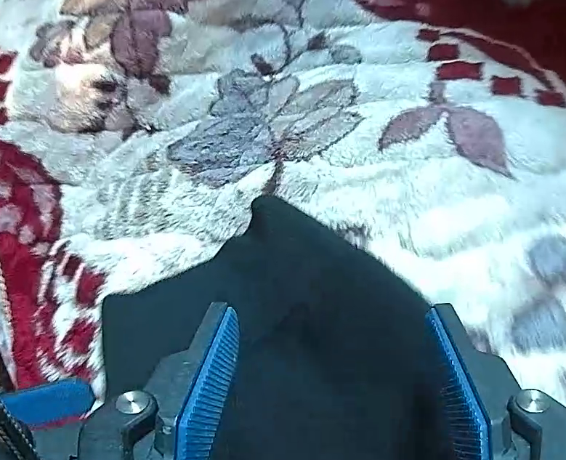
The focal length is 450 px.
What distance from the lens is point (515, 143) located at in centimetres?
21.0

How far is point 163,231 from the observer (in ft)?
0.853

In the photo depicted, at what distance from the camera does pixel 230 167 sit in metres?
0.269

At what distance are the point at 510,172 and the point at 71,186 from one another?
31.7 cm

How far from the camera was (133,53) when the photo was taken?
1.082 feet

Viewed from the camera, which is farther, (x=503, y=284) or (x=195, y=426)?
(x=503, y=284)

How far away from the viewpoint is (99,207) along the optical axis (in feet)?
1.010

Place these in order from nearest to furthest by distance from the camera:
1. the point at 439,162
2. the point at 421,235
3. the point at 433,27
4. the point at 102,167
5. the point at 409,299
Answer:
the point at 409,299 < the point at 421,235 < the point at 439,162 < the point at 433,27 < the point at 102,167

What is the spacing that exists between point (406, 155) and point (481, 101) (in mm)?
62

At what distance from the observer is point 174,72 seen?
1.111 ft

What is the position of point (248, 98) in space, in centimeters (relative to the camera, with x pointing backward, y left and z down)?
(-31.2, 2.5, -9.4)

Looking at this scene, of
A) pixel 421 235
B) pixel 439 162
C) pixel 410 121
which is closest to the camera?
pixel 421 235

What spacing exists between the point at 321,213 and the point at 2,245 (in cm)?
27.9

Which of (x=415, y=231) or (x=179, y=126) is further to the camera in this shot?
(x=179, y=126)

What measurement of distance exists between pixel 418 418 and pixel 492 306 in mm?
60

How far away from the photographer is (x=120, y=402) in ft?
0.258

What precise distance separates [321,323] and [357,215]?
0.237 feet

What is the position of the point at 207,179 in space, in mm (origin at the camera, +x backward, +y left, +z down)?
(-270, 46, -30)

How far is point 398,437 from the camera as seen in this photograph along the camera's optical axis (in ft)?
0.413

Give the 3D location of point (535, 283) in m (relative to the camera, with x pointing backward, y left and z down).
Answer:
(-0.159, -0.100, 0.023)

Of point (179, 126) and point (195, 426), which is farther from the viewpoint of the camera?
point (179, 126)

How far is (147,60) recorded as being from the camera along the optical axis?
0.332 meters

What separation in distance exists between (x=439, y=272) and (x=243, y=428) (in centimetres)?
10.1
